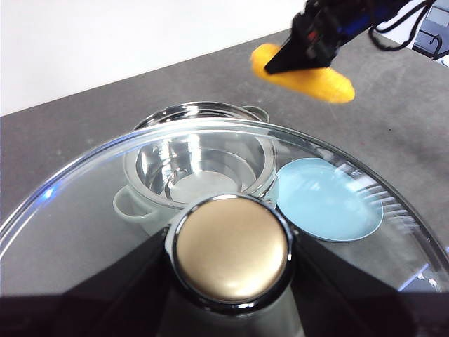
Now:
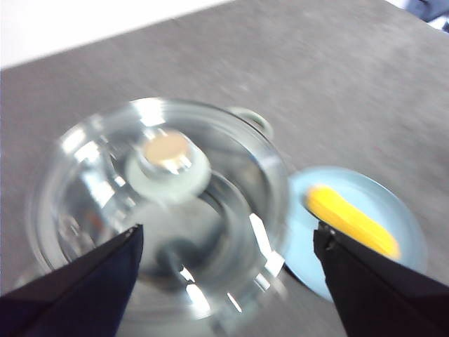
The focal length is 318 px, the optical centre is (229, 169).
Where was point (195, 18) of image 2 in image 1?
[225, 53]
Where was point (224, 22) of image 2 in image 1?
[247, 55]
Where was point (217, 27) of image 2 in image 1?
[242, 59]
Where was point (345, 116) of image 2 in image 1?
[338, 120]
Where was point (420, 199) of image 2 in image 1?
[392, 176]
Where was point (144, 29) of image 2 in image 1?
[188, 62]
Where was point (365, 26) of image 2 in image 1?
[361, 55]
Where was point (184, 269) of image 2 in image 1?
hidden
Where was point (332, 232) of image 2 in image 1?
on the gripper
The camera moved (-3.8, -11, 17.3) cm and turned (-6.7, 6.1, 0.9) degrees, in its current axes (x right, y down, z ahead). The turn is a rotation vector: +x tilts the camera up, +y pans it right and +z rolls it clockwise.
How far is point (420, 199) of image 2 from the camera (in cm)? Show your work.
In image 1: (392, 176)
Lens distortion: small
With the camera's turn undone = (392, 176) rotated by (6.7, -6.1, -0.9) degrees = (352, 137)
Parallax in x = 352 - 420 = -68 px
Pixels from centre = 352 - 229 = 123 px
Depth = (focal length * move right - pixels from centre * move ahead) / parallax = (318 * (-3.8) - 123 * 17.3) / (-68) = (-1208.4 - 2127.9) / (-68) = -3336.3 / (-68) = 49.1 cm
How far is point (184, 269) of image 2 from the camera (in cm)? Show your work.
In image 1: hidden, so can't triangulate
Estimated depth: about 38.5 cm
